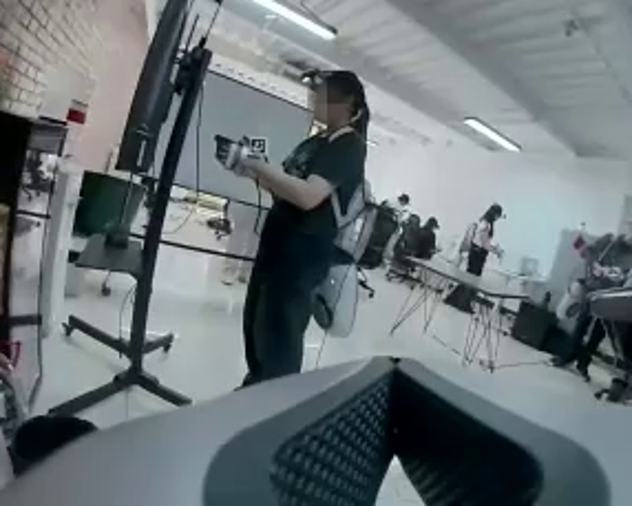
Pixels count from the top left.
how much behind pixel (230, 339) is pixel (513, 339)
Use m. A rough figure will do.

1.2m behind.

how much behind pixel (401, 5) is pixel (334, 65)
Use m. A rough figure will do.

1.6m behind.

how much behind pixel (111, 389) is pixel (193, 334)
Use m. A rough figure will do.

0.8m behind.

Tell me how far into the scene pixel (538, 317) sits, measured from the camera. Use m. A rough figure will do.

3.3m.

